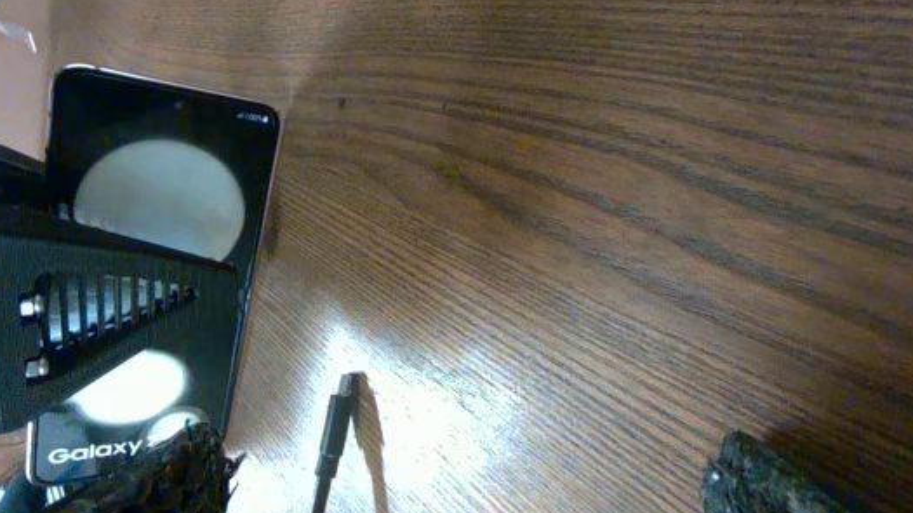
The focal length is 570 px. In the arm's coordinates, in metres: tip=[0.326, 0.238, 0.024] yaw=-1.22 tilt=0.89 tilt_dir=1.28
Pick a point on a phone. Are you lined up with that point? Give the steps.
Phone: at (160, 146)
Spot straight below the gripper: (591, 421)
Offset right in the image: about -0.149 m
Offset up in the image: about 0.077 m
Image right, in the arm's axes = (cos(yaw), sin(yaw)) = (cos(-1.22), sin(-1.22)) = (0.344, -0.939)
Image up, in the arm's axes = (-sin(yaw), cos(yaw)) = (0.939, 0.344)
Move = offset right * image right + offset up * image up = -0.149 * (0.344, -0.939) + 0.077 * (0.939, 0.344) = (0.021, 0.166) m
Goal = tip + move = (0.326, 0.238) + (0.021, 0.166) = (0.347, 0.404) m
Length of the move = sqrt(0.021^2 + 0.166^2) = 0.167 m
Lined up (within 0.02 m)? 0.167 >= 0.02, so no
